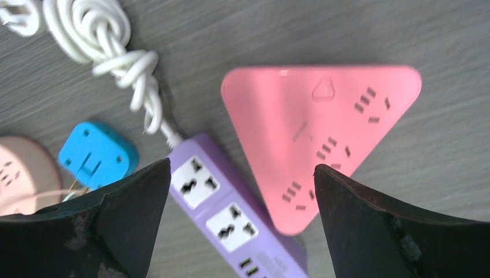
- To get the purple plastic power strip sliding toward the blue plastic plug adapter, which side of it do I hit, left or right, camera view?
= right
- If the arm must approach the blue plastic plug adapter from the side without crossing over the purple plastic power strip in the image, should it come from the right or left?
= left
